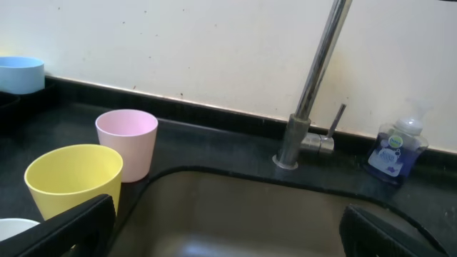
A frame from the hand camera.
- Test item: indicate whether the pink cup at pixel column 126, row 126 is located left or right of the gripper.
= left
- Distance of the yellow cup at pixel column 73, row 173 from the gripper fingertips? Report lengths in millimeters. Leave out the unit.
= 229
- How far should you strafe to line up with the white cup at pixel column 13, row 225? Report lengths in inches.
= 8.6 to the left
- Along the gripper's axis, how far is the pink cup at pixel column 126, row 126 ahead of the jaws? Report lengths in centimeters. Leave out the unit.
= 22.1
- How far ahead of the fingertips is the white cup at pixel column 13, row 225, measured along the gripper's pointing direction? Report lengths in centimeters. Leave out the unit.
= 8.4
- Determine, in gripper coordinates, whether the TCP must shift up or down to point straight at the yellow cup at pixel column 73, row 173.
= down
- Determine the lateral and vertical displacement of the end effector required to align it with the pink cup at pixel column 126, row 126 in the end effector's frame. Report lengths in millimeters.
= 149 to the left, 78 down
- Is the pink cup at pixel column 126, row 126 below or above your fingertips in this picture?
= above
